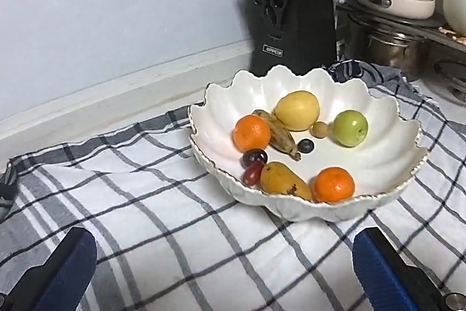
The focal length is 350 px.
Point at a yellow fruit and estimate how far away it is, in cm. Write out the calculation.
Location: (299, 109)
Edge pixels: (284, 96), (312, 124)
Span in pixels = √((312 − 284)² + (124 − 96)²) = 40 px
Real span ≈ 5.4 cm
Distance from the camera = focal length × real span / span in pixels = 350 × 5.4 / 40 = 47.3 cm
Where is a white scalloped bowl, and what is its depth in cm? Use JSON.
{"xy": [383, 165], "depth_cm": 40.6}
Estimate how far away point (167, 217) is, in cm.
36.1
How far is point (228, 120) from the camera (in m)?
0.47
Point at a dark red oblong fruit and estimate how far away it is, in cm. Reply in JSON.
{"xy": [255, 173], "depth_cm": 37.9}
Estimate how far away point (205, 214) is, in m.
0.37
